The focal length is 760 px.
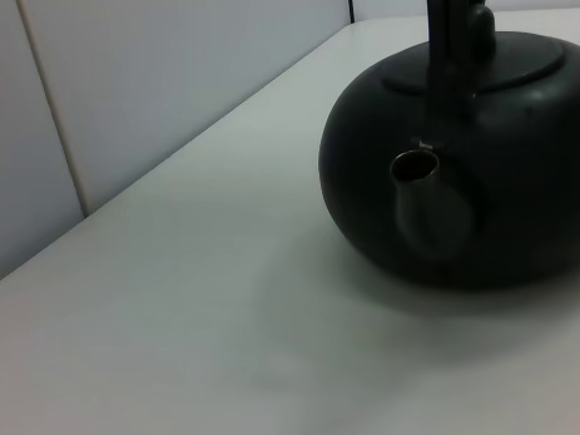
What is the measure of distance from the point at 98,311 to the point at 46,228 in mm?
99

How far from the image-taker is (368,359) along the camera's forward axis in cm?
29.9

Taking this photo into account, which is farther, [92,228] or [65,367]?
[92,228]

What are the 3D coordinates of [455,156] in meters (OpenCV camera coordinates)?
(0.060, -0.022, 0.285)

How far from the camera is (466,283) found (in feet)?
1.047

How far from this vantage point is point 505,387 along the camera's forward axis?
275 mm

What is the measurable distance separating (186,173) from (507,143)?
0.254 m

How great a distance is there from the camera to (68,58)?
436 mm

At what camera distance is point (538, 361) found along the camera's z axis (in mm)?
284

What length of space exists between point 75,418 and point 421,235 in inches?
5.91

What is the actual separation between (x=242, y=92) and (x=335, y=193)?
0.955ft

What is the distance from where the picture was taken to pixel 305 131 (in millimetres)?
525

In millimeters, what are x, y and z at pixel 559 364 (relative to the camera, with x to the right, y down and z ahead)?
(96, 53, 281)

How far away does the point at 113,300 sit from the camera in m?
0.369

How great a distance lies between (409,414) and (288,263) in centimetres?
12.0

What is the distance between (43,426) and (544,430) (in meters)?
0.183

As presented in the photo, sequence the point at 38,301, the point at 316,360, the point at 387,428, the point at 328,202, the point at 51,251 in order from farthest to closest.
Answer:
the point at 51,251 → the point at 38,301 → the point at 328,202 → the point at 316,360 → the point at 387,428

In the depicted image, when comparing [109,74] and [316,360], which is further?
[109,74]

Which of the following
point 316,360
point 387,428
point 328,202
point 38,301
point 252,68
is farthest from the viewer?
point 252,68

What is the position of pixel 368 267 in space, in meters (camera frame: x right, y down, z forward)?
(0.037, 0.023, 0.358)

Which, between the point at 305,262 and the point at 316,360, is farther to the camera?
the point at 305,262

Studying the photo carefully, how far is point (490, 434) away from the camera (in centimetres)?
25.6

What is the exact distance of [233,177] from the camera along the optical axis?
47.6 centimetres
